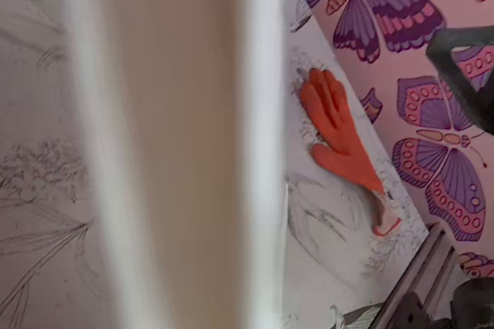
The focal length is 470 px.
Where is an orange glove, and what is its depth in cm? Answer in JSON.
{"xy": [342, 153], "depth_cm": 58.1}
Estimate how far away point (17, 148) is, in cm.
30.5
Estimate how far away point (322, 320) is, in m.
0.450
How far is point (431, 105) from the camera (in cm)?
71.9
